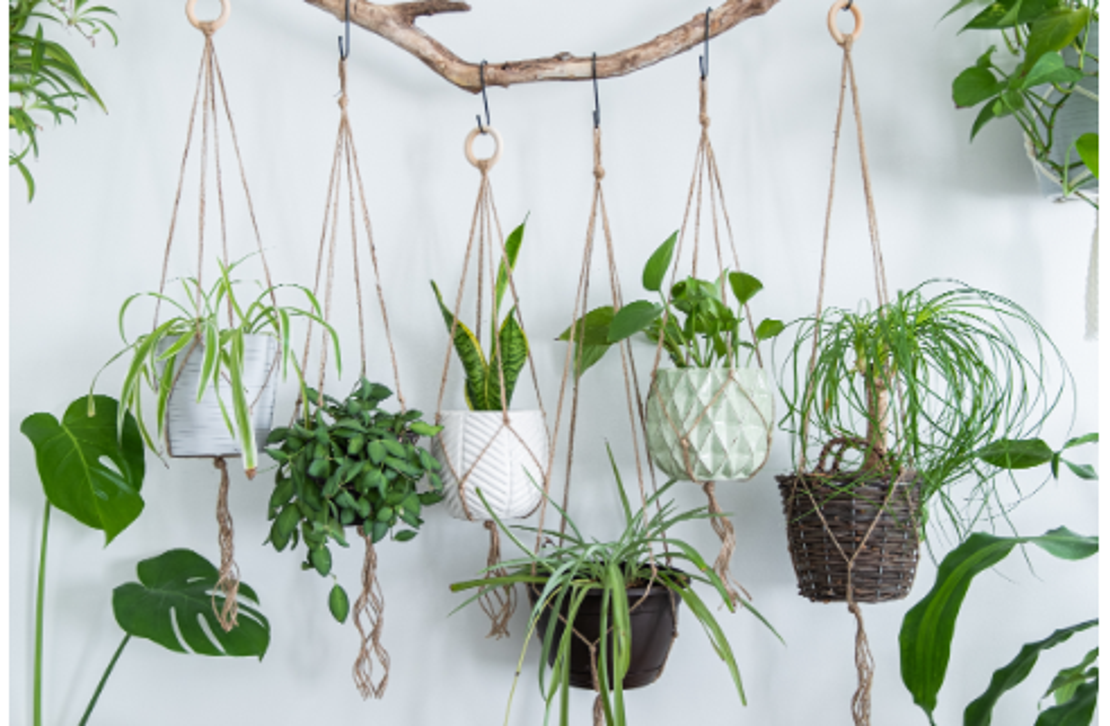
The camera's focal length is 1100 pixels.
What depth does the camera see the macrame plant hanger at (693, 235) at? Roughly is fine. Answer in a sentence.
The camera is 135 cm from the macrame plant hanger at (693, 235).

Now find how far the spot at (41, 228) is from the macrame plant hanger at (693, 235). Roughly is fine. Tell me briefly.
Best guess: 84 cm.

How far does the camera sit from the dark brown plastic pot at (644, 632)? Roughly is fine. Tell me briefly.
Close to 119 cm.

